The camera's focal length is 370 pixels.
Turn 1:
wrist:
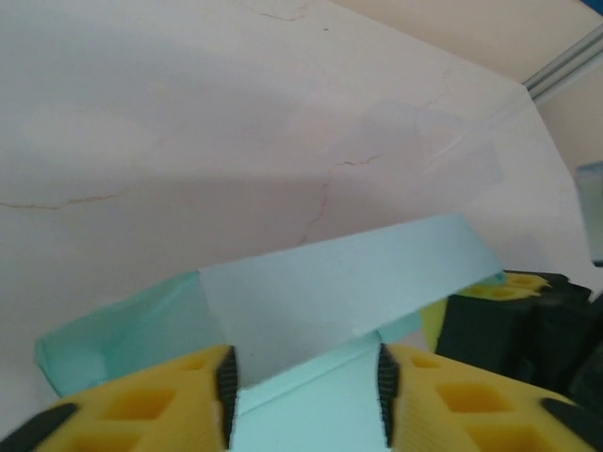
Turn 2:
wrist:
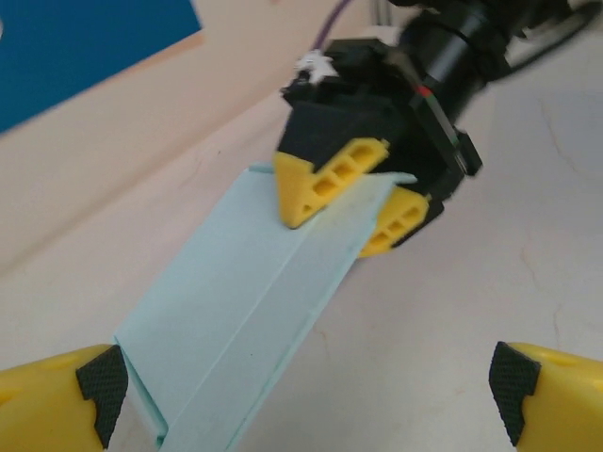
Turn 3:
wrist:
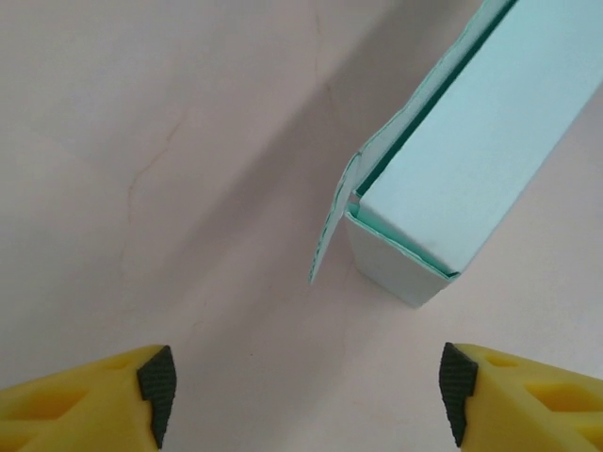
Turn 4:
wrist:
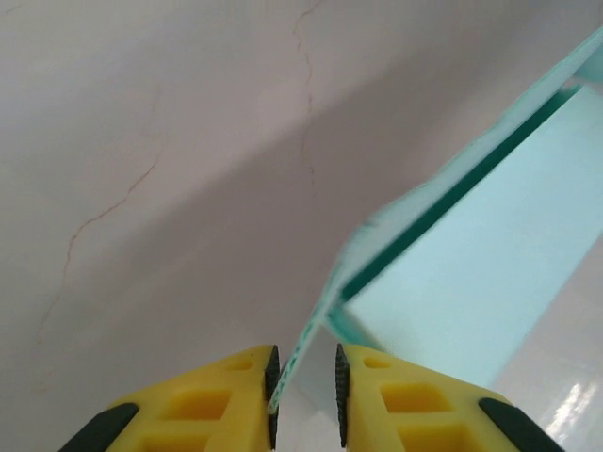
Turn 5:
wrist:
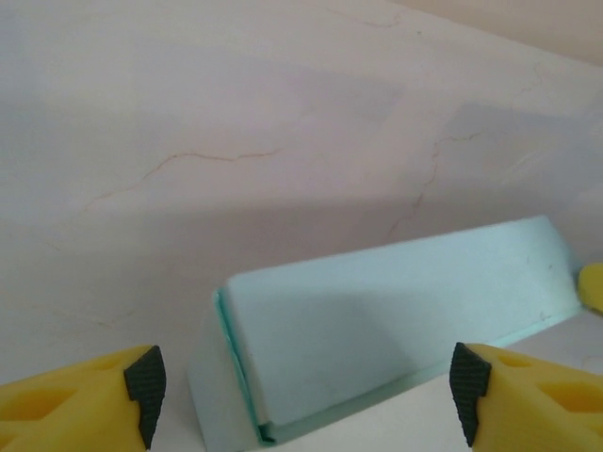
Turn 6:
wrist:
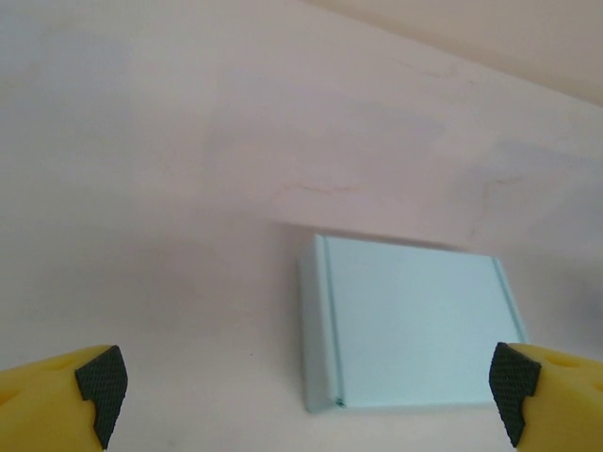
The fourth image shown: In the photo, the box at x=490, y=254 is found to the right of the gripper.
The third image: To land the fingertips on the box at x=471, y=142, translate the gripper 2.1 inches to the right, 1.7 inches up and 2.0 inches forward.
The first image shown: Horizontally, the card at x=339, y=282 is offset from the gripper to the right.
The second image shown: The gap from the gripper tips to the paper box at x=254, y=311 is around 3.3 inches.
